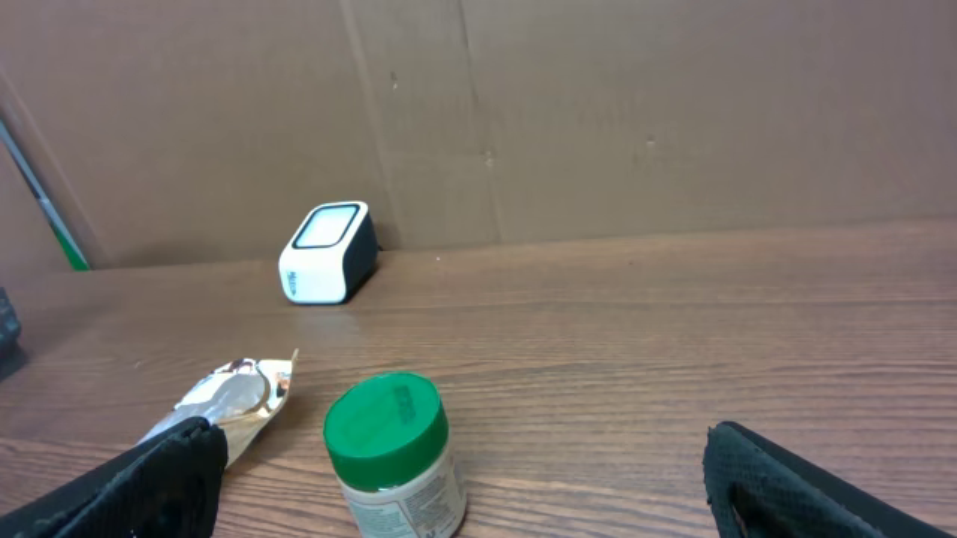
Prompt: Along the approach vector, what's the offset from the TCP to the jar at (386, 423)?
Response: 12.7 centimetres

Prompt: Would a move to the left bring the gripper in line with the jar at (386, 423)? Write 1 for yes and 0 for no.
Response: 1

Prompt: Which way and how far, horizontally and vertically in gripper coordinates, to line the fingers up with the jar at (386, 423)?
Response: left 4.7 centimetres and down 11.1 centimetres

